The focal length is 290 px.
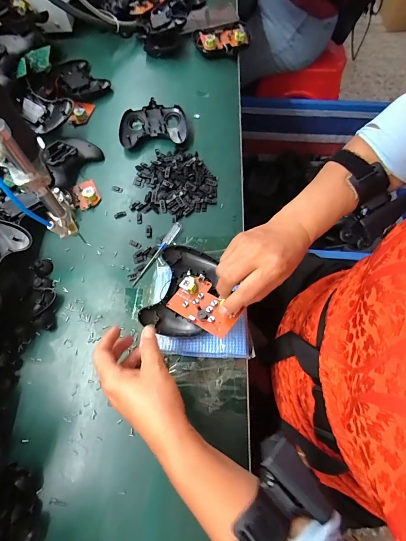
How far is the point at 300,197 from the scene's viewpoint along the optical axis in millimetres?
357

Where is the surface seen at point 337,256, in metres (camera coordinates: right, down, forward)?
(0.366, -0.039, 0.804)

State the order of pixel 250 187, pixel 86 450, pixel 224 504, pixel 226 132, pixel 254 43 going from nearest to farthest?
pixel 224 504 → pixel 86 450 → pixel 226 132 → pixel 254 43 → pixel 250 187

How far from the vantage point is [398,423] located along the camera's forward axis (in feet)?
0.633

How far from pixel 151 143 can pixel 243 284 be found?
36.4cm

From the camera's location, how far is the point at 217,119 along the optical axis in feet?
1.856

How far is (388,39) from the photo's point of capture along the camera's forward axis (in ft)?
6.780

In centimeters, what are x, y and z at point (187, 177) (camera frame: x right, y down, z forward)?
(-2.5, -15.6, 49.1)

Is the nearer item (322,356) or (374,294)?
(374,294)

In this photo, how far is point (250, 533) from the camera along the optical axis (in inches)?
8.81

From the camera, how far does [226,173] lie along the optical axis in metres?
0.506

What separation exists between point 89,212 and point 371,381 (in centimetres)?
45.2

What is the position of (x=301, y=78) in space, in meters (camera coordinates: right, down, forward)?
(0.351, -0.686, 1.053)

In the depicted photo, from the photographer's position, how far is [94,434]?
357 mm

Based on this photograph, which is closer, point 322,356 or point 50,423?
point 322,356

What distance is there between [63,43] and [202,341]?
0.734 m

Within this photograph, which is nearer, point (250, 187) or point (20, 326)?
point (20, 326)

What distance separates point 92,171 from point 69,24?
1.298 feet

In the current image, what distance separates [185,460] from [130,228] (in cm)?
33.3

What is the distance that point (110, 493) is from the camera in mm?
335

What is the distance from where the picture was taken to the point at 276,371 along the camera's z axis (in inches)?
17.28

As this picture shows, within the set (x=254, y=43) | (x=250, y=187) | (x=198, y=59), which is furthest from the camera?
(x=250, y=187)

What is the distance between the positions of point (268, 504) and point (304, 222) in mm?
279
